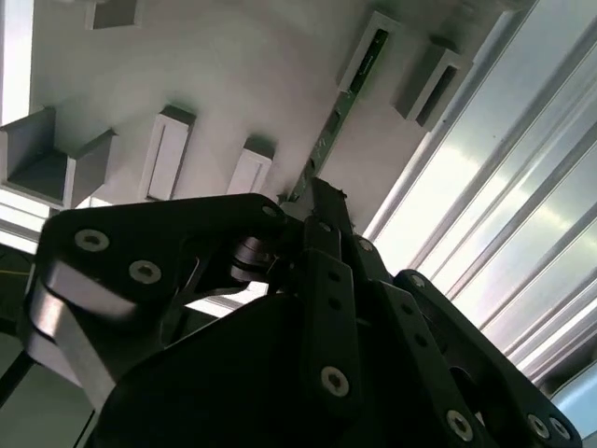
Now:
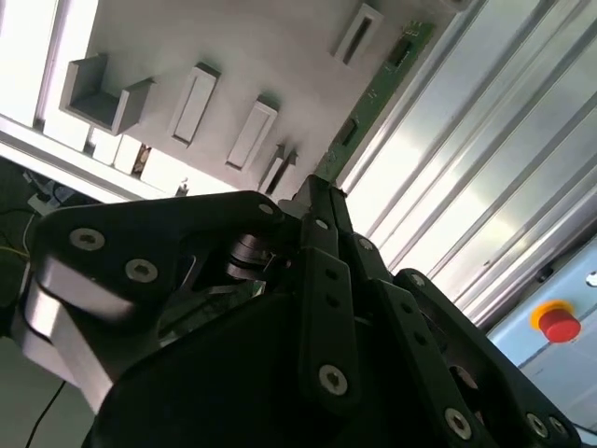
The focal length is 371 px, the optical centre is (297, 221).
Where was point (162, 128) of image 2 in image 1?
[133, 188]
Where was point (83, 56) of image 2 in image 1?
[26, 112]
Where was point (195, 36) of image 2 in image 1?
[158, 74]
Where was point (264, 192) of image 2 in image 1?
hidden
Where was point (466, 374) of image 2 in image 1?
on the gripper
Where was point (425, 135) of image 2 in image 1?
[466, 169]
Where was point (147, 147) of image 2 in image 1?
hidden
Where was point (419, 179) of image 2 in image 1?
[459, 222]
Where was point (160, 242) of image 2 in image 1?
on the gripper
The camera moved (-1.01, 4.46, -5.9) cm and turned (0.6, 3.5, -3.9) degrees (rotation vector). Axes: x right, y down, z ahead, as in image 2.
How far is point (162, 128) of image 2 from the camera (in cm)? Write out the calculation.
Match in image 1: (133, 188)
Lens distortion: small
Without the rotation = (133, 188) rotated by (-0.6, -3.5, 3.9) degrees = (108, 179)
Parallax in x = 108 - 162 = -54 px
Pixels from centre = 108 - 297 = -189 px
Depth = (focal length · move right - pixels from centre · move ahead) / parallax = (371 · (-1.01) - (-189) · (-5.9)) / (-54) = (-374.71 - 1115.1) / (-54) = -1489.81 / (-54) = 27.6 cm
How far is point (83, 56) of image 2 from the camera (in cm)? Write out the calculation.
Match in image 1: (26, 112)
Lens distortion: small
Without the rotation = (26, 112) rotated by (-0.6, -3.5, 3.9) degrees = (-1, 91)
Parallax in x = -1 - 83 = -84 px
Pixels from centre = -1 - 297 = -298 px
Depth = (focal length · move right - pixels from centre · move ahead) / parallax = (371 · (-1.01) - (-298) · (-5.9)) / (-84) = (-374.71 - 1758.2) / (-84) = -2132.91 / (-84) = 25.4 cm
